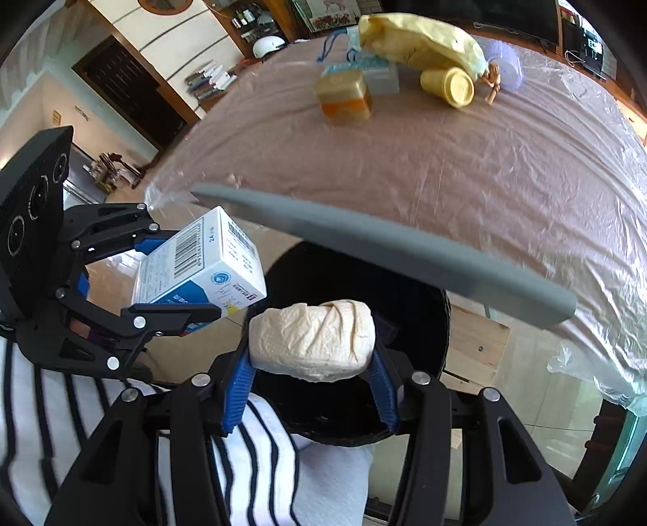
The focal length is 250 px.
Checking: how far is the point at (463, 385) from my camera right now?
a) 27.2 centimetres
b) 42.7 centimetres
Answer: b) 42.7 centimetres
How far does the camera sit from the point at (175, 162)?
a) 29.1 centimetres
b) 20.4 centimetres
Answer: a) 29.1 centimetres
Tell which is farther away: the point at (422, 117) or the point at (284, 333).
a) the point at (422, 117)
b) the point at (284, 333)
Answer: a) the point at (422, 117)
